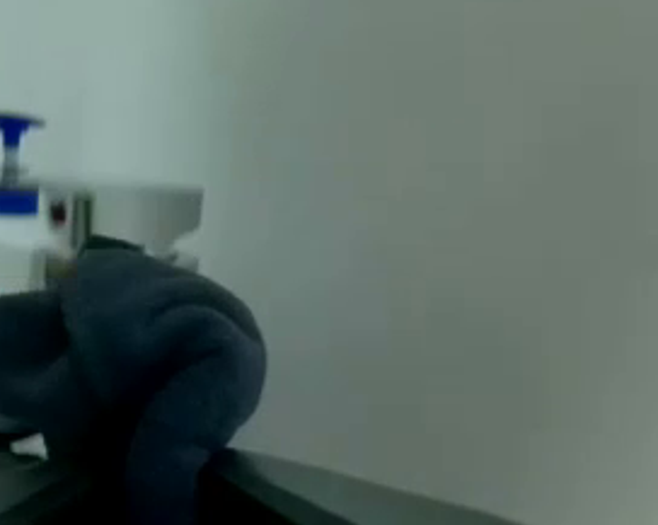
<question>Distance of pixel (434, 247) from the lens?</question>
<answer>14.2 centimetres.</answer>
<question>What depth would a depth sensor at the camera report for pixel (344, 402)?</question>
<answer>16.3 centimetres.</answer>
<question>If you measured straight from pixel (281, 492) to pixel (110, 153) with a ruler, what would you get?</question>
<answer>21.6 centimetres.</answer>
